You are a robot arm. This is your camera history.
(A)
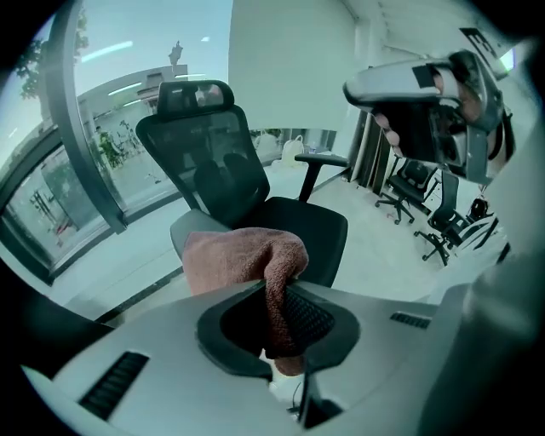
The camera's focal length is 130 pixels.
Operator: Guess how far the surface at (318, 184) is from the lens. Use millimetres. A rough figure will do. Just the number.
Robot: 1605
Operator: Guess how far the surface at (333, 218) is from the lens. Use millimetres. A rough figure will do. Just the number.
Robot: 601
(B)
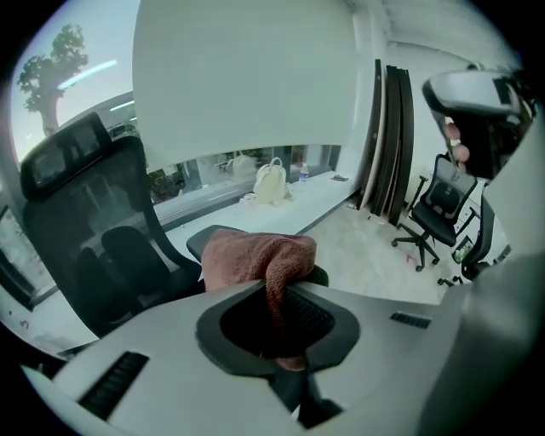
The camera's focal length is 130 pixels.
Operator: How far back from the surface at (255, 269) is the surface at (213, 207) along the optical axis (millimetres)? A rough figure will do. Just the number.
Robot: 667
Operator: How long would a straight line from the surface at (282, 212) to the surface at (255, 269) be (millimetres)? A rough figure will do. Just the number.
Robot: 719
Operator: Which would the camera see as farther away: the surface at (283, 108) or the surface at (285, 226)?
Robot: surface at (285, 226)
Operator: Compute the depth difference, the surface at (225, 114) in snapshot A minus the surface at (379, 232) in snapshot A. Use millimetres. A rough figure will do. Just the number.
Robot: -697
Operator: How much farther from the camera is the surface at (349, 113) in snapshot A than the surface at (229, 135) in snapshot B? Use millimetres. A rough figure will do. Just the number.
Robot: 877
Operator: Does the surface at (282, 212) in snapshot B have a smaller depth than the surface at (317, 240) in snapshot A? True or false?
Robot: false
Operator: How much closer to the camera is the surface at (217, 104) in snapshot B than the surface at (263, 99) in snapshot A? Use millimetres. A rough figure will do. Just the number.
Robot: 266
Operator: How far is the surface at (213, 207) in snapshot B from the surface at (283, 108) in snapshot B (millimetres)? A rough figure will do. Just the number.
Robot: 727
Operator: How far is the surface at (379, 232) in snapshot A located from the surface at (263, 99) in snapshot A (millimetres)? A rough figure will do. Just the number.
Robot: 1660
